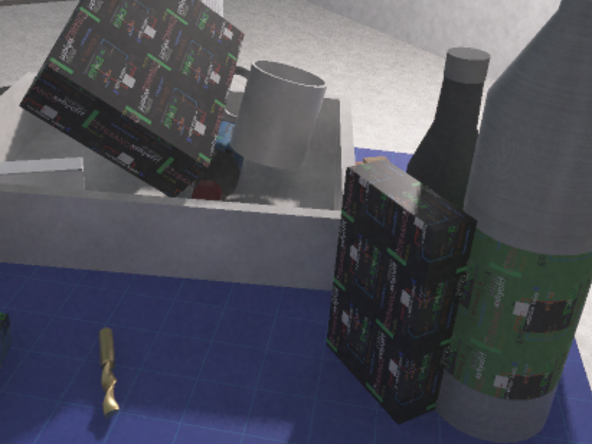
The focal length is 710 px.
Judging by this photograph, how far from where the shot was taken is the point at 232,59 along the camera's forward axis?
72.4 centimetres

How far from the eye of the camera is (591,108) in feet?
1.26

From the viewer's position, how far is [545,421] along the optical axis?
0.52 m

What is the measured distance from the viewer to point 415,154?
545mm

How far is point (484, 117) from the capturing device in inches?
16.87

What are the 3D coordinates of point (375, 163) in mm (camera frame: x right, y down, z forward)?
(56, -41, 502)

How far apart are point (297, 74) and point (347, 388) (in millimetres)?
377

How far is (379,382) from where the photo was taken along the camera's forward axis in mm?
517

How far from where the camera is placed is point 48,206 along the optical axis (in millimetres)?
610

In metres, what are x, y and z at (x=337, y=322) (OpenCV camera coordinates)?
(0.032, 0.077, 0.552)

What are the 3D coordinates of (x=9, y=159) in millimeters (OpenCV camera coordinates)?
(-329, -72, 798)

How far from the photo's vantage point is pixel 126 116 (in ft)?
1.93

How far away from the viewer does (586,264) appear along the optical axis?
17.13 inches
